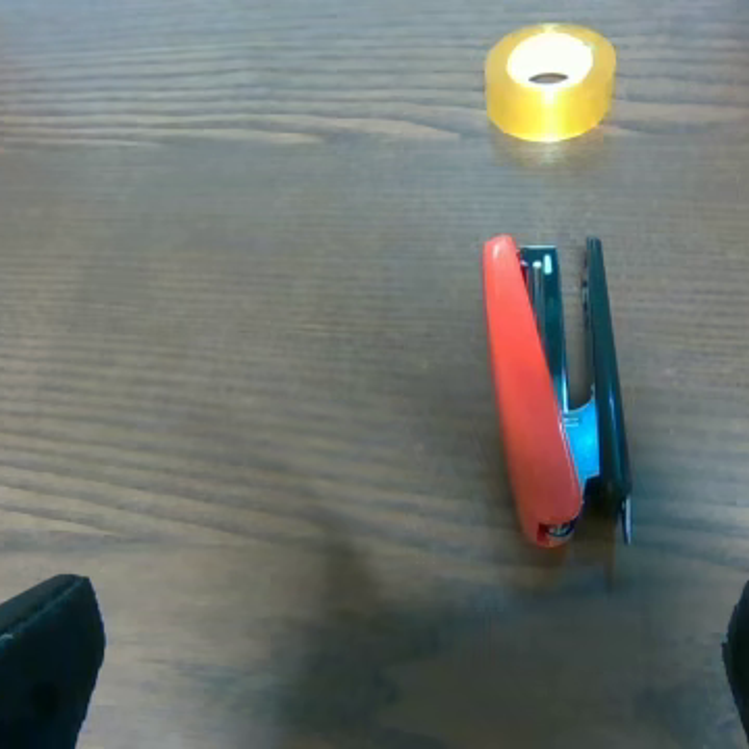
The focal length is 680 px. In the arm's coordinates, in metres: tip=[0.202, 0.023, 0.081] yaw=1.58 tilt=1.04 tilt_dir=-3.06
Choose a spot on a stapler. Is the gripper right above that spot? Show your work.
Stapler: pixel (566, 458)
Where the gripper would land: (446, 703)
Offset right in the image ≈ 0.035 m
Offset up in the image ≈ 0.055 m
Image right, in the arm's axes = (cos(yaw), sin(yaw)) = (cos(1.58), sin(1.58)) = (-0.009, 1.000)
Image up, in the arm's axes = (-sin(yaw), cos(yaw)) = (-1.000, -0.009)
Move = offset right × image right + offset up × image up = 0.035 × (-0.009, 1.000) + 0.055 × (-1.000, -0.009) = (-0.055, 0.035) m
Goal = tip + move = (0.202, 0.023) + (-0.055, 0.035) = (0.147, 0.058) m
Distance to move = √((-0.055)² + 0.035²) = 0.065 m
Lined up (within 0.02 m)? 0.065 ≥ 0.02, so no
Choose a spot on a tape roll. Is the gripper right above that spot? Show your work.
Tape roll: pixel (554, 59)
Where the gripper would land: (446, 703)
Offset right in the image ≈ 0.051 m
Offset up in the image ≈ 0.237 m
Image right, in the arm's axes = (cos(yaw), sin(yaw)) = (cos(1.58), sin(1.58)) = (-0.009, 1.000)
Image up, in the arm's axes = (-sin(yaw), cos(yaw)) = (-1.000, -0.009)
Move = offset right × image right + offset up × image up = 0.051 × (-0.009, 1.000) + 0.237 × (-1.000, -0.009) = (-0.237, 0.049) m
Goal = tip + move = (0.202, 0.023) + (-0.237, 0.049) = (-0.035, 0.072) m
Distance to move = √((-0.237)² + 0.049²) = 0.242 m
Lined up (within 0.02 m)? 0.242 ≥ 0.02, so no
